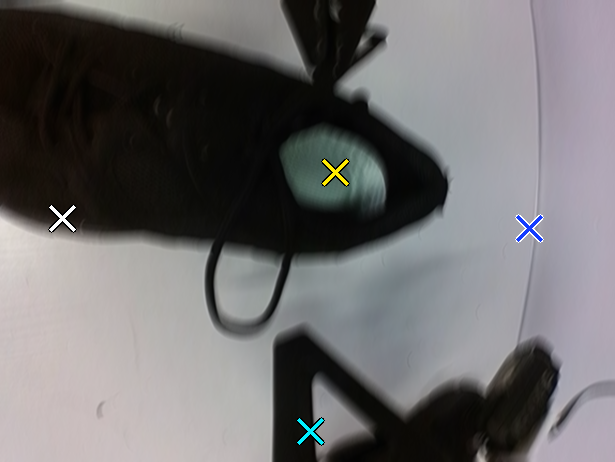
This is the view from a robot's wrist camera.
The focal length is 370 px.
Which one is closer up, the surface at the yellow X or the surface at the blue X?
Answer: surface at the yellow X
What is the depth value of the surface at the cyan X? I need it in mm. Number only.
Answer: 122
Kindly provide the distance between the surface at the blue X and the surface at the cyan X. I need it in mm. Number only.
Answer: 486
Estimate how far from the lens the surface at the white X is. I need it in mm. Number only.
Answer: 123
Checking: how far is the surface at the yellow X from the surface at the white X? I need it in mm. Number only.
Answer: 140
